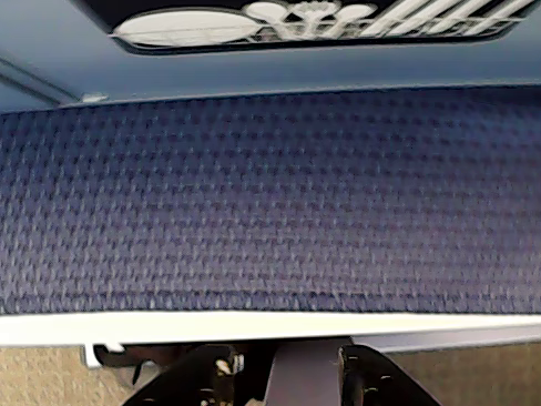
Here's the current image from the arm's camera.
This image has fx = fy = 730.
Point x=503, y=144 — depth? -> Maybe 18.9 cm.
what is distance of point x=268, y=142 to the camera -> Its depth is about 18.9 cm.
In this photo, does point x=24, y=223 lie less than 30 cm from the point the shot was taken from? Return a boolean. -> true
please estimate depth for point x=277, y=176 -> The camera is 19.0 cm from point x=277, y=176.
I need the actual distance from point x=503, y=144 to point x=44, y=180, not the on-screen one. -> I get 12.2 cm.
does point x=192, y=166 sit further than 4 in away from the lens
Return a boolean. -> true
